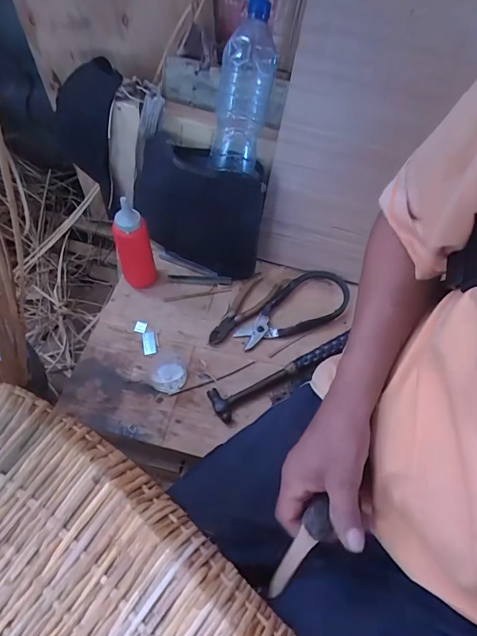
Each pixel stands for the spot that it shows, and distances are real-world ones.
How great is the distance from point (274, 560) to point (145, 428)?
0.807ft

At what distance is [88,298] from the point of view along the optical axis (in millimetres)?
1097

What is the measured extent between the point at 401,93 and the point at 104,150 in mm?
481

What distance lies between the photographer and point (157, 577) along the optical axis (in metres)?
0.329

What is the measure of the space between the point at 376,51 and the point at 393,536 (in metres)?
0.631

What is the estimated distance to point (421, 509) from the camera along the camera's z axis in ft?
1.036

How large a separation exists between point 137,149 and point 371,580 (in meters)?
0.675

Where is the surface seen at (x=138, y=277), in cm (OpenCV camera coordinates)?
(-16.9, -6.8, 64.7)

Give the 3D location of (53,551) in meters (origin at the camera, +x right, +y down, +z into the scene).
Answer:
(-0.171, 0.215, 0.350)

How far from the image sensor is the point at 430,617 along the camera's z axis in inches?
13.63

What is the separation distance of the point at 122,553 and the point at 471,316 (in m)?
0.350

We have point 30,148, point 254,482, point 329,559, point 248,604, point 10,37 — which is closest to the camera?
point 248,604

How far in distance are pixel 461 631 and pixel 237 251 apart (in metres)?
0.582

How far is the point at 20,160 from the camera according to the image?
1158 mm

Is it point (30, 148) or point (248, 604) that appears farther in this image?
point (30, 148)

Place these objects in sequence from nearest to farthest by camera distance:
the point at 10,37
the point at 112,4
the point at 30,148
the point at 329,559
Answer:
the point at 329,559 → the point at 112,4 → the point at 10,37 → the point at 30,148

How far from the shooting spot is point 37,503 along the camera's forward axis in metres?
0.360

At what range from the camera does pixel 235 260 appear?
2.378 feet

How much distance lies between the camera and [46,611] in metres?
0.339

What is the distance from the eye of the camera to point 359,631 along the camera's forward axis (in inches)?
13.89

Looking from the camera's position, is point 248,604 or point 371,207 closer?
point 248,604

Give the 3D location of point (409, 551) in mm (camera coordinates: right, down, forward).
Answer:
(149, 204, 332)
